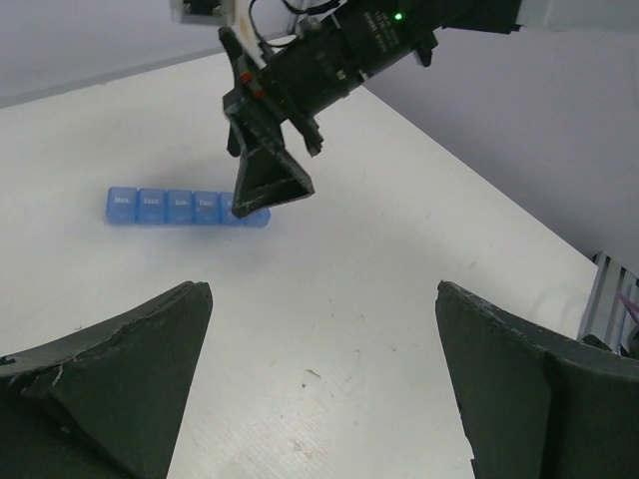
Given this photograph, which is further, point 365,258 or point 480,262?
point 480,262

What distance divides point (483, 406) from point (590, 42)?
25.74 inches

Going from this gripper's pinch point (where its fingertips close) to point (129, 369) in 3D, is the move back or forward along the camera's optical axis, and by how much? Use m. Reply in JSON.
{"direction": "back", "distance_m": 0.059}

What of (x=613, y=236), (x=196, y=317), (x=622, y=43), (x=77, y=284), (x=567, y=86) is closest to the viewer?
(x=196, y=317)

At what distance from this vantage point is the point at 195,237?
1.420 feet

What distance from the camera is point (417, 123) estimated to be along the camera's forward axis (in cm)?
76.2

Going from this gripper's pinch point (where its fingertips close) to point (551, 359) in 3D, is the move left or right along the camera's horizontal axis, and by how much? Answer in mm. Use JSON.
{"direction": "right", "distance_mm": 45}

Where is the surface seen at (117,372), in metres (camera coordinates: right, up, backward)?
(-0.045, -0.028, -0.085)

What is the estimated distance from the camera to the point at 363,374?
400 mm

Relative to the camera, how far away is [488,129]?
69.0 centimetres

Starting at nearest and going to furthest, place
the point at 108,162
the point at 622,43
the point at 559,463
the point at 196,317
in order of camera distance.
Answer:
the point at 559,463, the point at 196,317, the point at 108,162, the point at 622,43

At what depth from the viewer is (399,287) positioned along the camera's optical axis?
0.482 metres

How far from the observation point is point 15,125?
445 mm

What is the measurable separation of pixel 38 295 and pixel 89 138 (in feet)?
0.701

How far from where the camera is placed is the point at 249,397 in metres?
0.352

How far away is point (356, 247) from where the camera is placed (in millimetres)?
498

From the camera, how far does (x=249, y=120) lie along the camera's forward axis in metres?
0.262

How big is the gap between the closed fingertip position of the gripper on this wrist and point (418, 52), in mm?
216

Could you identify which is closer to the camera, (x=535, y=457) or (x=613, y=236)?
(x=535, y=457)

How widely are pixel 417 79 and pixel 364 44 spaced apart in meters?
0.497

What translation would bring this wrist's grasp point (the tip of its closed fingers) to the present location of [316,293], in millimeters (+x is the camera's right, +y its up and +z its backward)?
(-5, -38, -290)

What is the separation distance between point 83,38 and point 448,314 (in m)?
0.588

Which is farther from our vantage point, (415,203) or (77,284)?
(415,203)

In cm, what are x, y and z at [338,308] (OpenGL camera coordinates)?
(2.1, -7.3, -43.7)

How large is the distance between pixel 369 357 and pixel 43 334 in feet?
0.995

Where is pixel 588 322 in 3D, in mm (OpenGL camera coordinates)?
(386, -114, -557)

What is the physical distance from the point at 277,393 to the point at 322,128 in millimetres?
418
